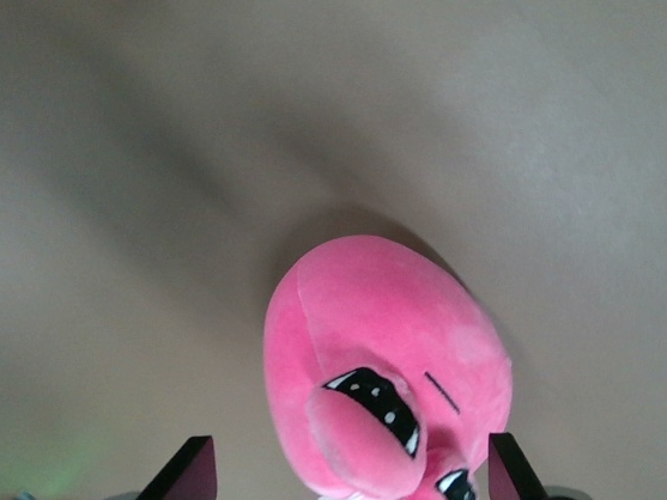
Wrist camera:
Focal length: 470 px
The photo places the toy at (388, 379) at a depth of 9.1 in.
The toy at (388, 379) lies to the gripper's right.
